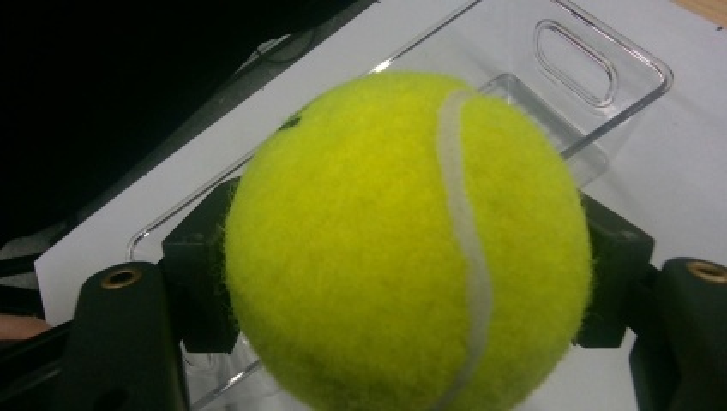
Input: Which one's further back, the spot at pixel (158, 93) or the spot at pixel (710, 119)?
Output: Of the spot at pixel (158, 93) and the spot at pixel (710, 119), the one farther from the camera is the spot at pixel (158, 93).
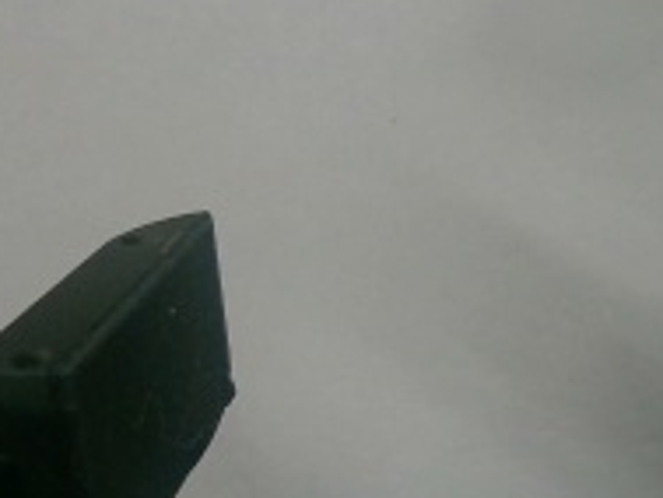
Input: Which one's further back, the spot at pixel (331, 47) or the spot at pixel (310, 264)?
Output: Of the spot at pixel (331, 47) and the spot at pixel (310, 264), the one farther from the camera is the spot at pixel (331, 47).
